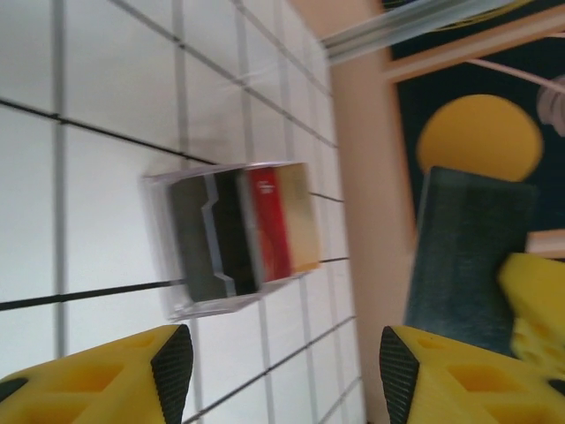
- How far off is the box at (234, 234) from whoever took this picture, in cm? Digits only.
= 24.5
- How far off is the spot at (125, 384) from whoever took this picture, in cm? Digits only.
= 6.2
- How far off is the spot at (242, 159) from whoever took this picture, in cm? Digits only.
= 36.1
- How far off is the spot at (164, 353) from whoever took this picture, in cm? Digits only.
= 7.6
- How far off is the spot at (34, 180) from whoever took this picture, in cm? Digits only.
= 18.1
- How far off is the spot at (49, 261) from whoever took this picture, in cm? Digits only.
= 18.2
